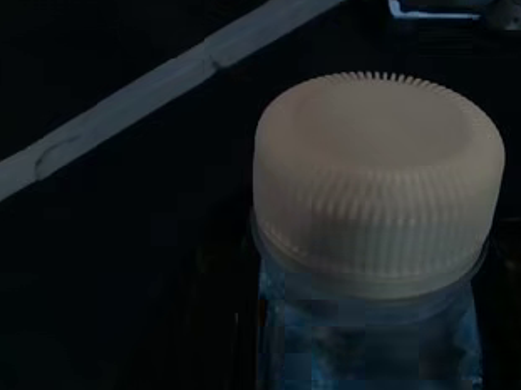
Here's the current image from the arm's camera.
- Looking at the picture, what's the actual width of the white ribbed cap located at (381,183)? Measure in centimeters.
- 2.6 cm
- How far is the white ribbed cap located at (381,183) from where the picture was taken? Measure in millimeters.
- 66 mm
